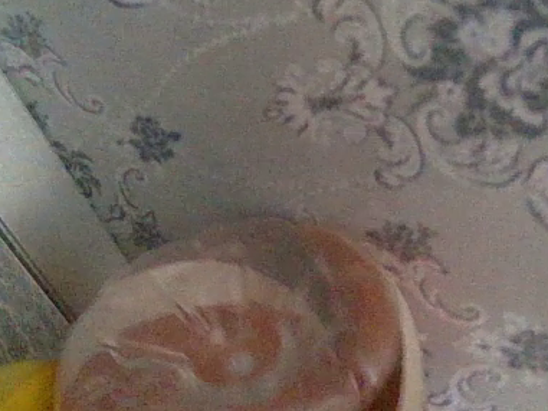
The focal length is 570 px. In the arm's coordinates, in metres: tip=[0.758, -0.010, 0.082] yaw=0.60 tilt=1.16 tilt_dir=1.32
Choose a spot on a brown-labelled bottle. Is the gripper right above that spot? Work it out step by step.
Brown-labelled bottle: pixel (248, 377)
Going straight down, the gripper lands at: (305, 388)
Error right in the image ≈ -0.020 m
Error up in the image ≈ 0.004 m
Image right, in the arm's axes = (cos(yaw), sin(yaw)) = (cos(0.60), sin(0.60)) = (0.825, 0.565)
Image up, in the arm's axes = (-sin(yaw), cos(yaw)) = (-0.565, 0.825)
Move = error right × image right + error up × image up = -0.020 × (0.825, 0.565) + 0.004 × (-0.565, 0.825) = (-0.019, -0.008) m
Goal = tip + move = (0.758, -0.010) + (-0.019, -0.008) = (0.739, -0.018) m
Distance to move = √((-0.019)² + (-0.008)²) = 0.021 m
Lined up (within 0.02 m)? 0.021 ≥ 0.02, so no
